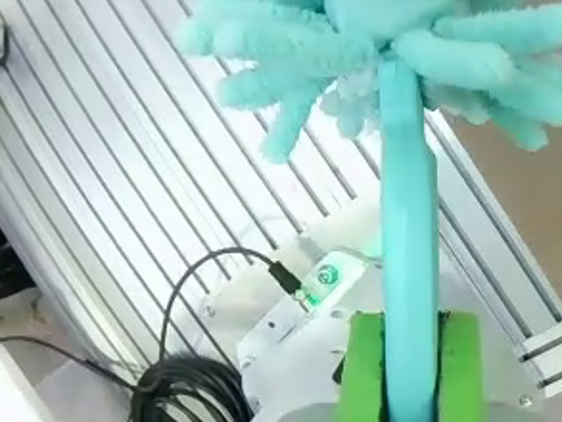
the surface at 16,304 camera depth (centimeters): 71.9
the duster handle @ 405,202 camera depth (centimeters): 11.5
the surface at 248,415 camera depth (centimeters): 65.6
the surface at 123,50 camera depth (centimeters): 61.6
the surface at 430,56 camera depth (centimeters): 10.1
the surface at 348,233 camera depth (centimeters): 57.0
